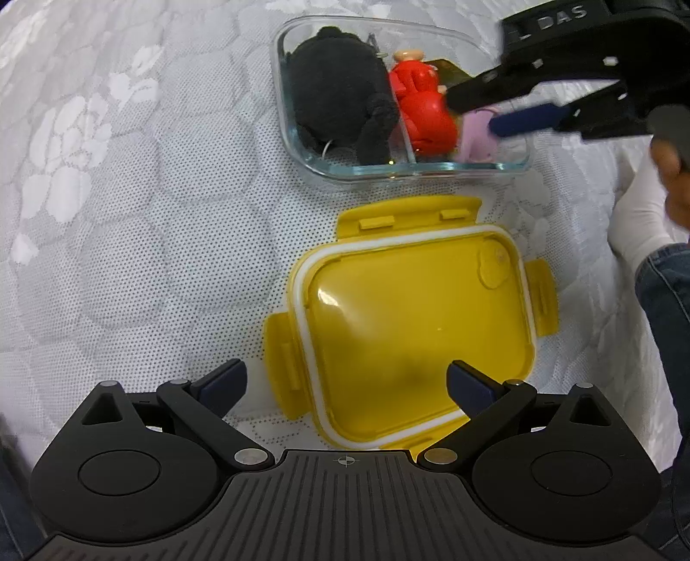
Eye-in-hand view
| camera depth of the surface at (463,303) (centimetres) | 22.5 |
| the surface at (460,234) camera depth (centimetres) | 22.6 |
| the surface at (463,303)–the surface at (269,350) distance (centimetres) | 14.0 |
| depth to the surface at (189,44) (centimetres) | 20.1 |
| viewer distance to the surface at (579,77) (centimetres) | 8.4 |
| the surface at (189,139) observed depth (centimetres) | 19.7 |
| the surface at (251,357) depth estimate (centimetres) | 19.2 |
